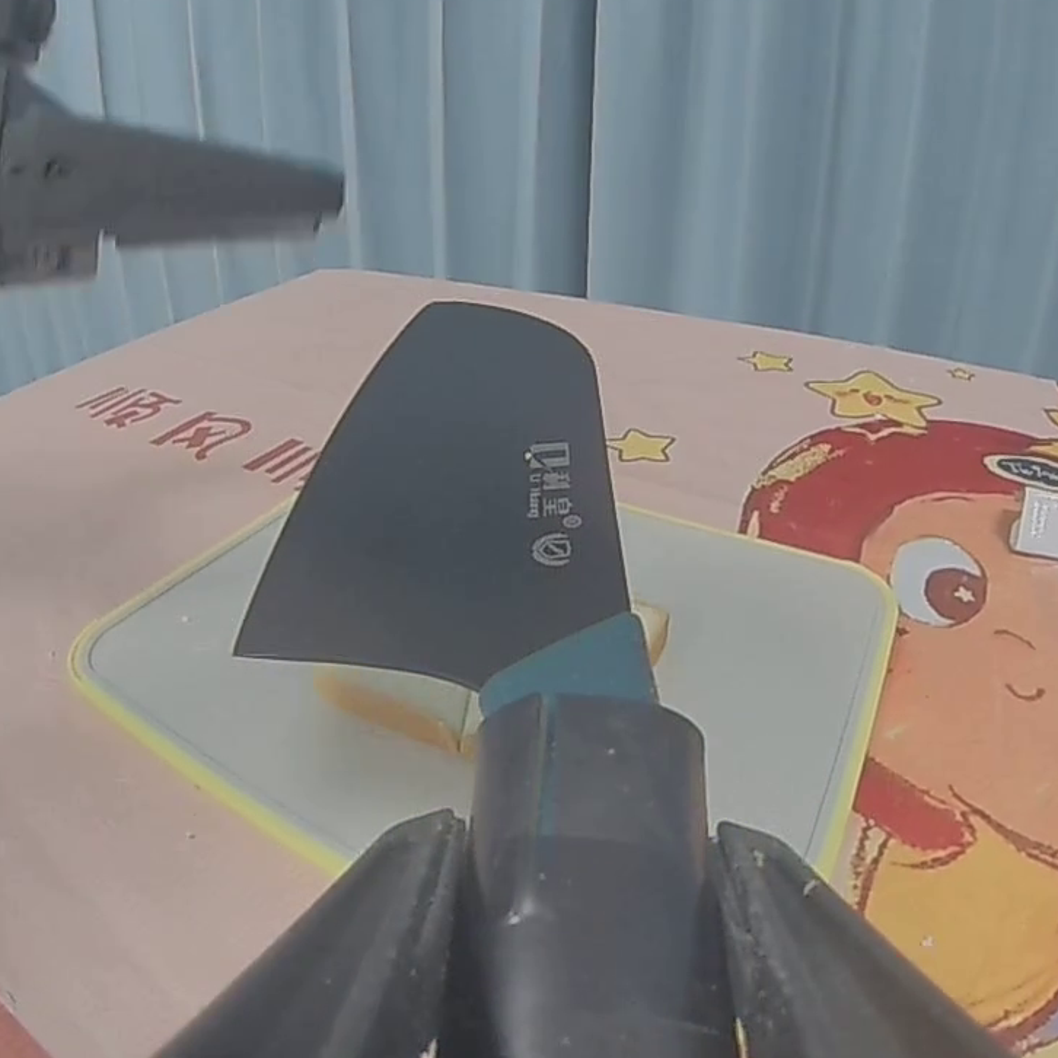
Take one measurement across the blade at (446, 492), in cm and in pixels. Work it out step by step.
Actual span: about 5.6 cm
Edge pixels: (311, 473), (617, 518)
Apparent span = sqrt((617 - 311)^2 + (518 - 473)^2) = 309 px
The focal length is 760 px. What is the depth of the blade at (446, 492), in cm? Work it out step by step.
Depth = focal length * actual span / apparent span = 760 * 5.6 / 309 = 13.8 cm
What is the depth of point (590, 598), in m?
0.112
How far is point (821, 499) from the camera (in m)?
0.348
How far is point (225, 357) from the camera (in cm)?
49.6
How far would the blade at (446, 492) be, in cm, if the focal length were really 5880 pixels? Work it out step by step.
Depth = focal length * actual span / apparent span = 5880 * 5.6 / 309 = 106.6 cm
